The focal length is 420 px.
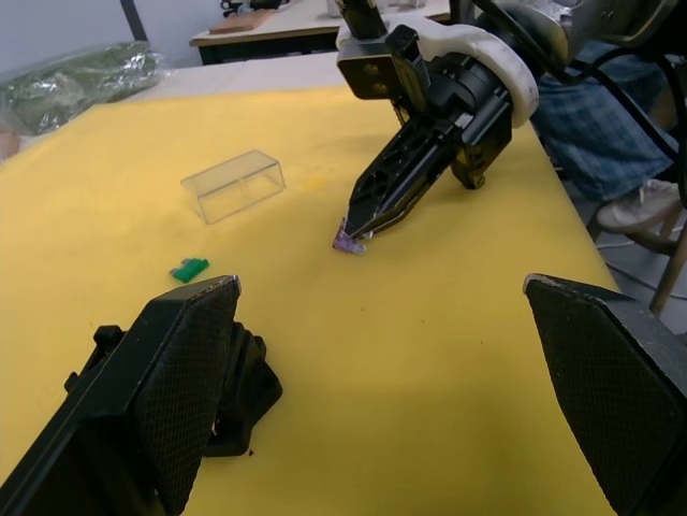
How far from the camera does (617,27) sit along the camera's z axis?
238 mm

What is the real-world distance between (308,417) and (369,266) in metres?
0.09

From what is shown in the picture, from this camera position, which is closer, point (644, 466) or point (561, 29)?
point (644, 466)

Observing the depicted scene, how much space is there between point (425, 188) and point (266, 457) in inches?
5.92

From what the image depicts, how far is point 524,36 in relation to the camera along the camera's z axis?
217mm

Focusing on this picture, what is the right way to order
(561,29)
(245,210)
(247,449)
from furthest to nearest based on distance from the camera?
1. (245,210)
2. (561,29)
3. (247,449)

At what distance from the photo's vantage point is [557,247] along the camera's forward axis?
0.21 meters

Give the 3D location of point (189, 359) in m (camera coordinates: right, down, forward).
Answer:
(-0.026, 0.018, 0.072)

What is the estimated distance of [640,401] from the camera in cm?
6.3

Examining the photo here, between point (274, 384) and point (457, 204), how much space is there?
155 millimetres

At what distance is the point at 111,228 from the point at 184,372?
0.893 feet

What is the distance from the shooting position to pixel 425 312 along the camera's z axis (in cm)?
19.3

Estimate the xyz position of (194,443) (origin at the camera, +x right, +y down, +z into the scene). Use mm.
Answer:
(-26, 33, 73)

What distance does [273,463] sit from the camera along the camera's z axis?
0.498 ft

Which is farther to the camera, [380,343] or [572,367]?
[380,343]

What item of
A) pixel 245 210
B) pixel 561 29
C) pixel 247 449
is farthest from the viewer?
pixel 245 210

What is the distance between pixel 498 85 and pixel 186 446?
0.687ft

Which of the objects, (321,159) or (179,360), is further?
(321,159)

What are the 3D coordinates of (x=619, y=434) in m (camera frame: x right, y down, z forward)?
(0.045, 0.029, 0.067)

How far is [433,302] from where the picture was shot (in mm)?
197

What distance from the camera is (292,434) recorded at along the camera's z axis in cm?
16.0

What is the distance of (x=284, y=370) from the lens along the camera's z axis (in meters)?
0.18

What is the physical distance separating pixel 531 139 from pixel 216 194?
22.9cm
